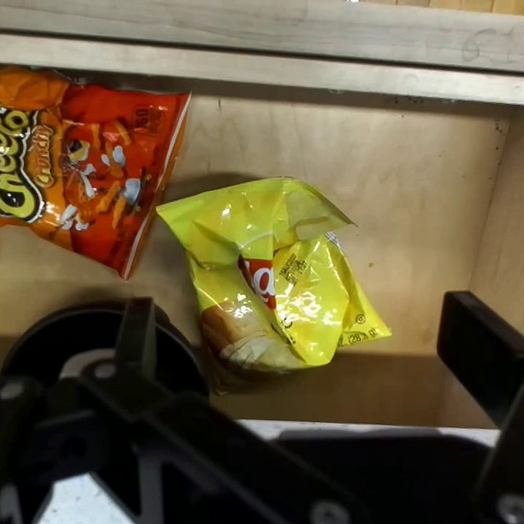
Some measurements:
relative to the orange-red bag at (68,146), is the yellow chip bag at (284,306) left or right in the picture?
right
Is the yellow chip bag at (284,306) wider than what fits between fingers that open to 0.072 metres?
yes
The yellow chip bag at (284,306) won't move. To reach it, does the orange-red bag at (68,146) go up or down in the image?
down
